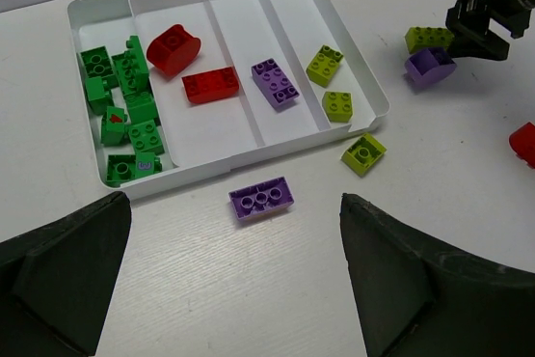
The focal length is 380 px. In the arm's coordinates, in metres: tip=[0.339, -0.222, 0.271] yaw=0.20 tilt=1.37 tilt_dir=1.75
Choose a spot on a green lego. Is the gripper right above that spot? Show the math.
Green lego: pixel (366, 151)
Spot straight below the gripper: (219, 296)
Offset right in the image ≈ 0.164 m
Offset up in the image ≈ 0.159 m
Image right, in the arm's axes = (cos(yaw), sin(yaw)) = (cos(0.20), sin(0.20)) = (0.980, 0.199)
Image up, in the arm's axes = (-sin(yaw), cos(yaw)) = (-0.199, 0.980)
Move = offset right * image right + offset up * image up = 0.164 * (0.980, 0.199) + 0.159 * (-0.199, 0.980) = (0.129, 0.188) m
New position = tip + move = (0.339, -0.222) + (0.129, 0.188) = (0.468, -0.034) m
Distance to move = sqrt(0.129^2 + 0.188^2) = 0.228 m
Lined up (within 0.02 m)? 0.228 >= 0.02, so no
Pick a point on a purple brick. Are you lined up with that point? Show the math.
Purple brick: pixel (270, 196)
Spot straight below the gripper: (219, 296)
Offset right in the image ≈ 0.050 m
Offset up in the image ≈ 0.099 m
Image right, in the arm's axes = (cos(yaw), sin(yaw)) = (cos(0.20), sin(0.20)) = (0.980, 0.199)
Image up, in the arm's axes = (-sin(yaw), cos(yaw)) = (-0.199, 0.980)
Move = offset right * image right + offset up * image up = 0.050 * (0.980, 0.199) + 0.099 * (-0.199, 0.980) = (0.029, 0.107) m
New position = tip + move = (0.339, -0.222) + (0.029, 0.107) = (0.368, -0.115) m
Distance to move = sqrt(0.029^2 + 0.107^2) = 0.111 m
Lined up (within 0.02 m)? 0.111 >= 0.02, so no
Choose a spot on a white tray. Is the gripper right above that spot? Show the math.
White tray: pixel (249, 19)
Spot straight below the gripper: (219, 296)
Offset right in the image ≈ 0.028 m
Offset up in the image ≈ 0.367 m
Image right, in the arm's axes = (cos(yaw), sin(yaw)) = (cos(0.20), sin(0.20)) = (0.980, 0.199)
Image up, in the arm's axes = (-sin(yaw), cos(yaw)) = (-0.199, 0.980)
Move = offset right * image right + offset up * image up = 0.028 * (0.980, 0.199) + 0.367 * (-0.199, 0.980) = (-0.046, 0.365) m
New position = tip + move = (0.339, -0.222) + (-0.046, 0.365) = (0.293, 0.143) m
Distance to move = sqrt((-0.046)^2 + 0.365^2) = 0.368 m
Lined up (within 0.02 m)? 0.368 >= 0.02, so no
